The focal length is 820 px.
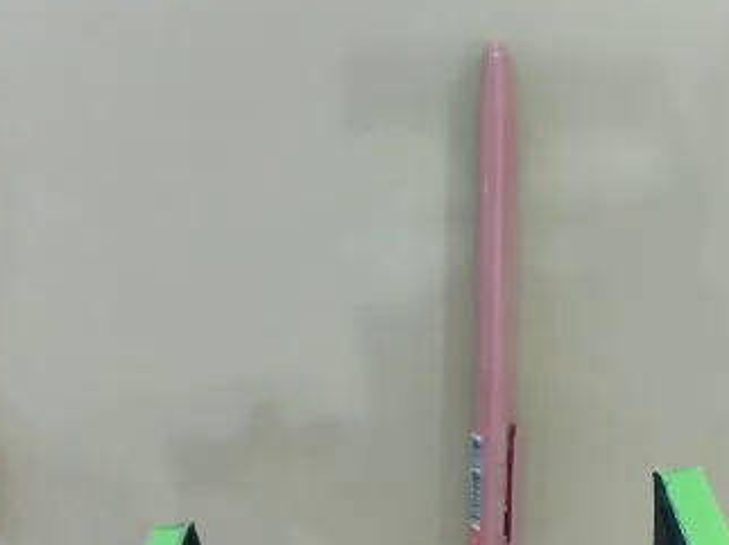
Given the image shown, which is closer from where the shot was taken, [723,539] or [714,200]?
[723,539]

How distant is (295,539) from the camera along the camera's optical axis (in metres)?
0.219

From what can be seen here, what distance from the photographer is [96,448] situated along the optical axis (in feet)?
0.729

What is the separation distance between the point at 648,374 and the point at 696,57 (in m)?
0.084

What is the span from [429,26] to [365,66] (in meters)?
0.019

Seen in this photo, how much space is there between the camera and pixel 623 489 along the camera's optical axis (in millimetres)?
208

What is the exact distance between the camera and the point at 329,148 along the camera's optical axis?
20.8 centimetres

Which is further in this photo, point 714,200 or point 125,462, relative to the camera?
point 125,462

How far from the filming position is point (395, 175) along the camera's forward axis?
207 mm

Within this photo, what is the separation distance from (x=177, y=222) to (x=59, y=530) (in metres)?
0.100

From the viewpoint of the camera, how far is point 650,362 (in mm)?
204

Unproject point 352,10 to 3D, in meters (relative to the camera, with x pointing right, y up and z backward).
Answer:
(-0.004, 0.067, -0.203)

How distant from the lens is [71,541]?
226mm

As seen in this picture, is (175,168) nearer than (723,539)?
No

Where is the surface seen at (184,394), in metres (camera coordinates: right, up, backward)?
(-0.049, -0.033, -0.218)

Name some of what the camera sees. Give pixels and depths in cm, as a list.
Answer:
- reddish-brown pen [492, 322]: 20.3 cm

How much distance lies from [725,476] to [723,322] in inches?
1.70

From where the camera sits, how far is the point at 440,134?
8.05 inches
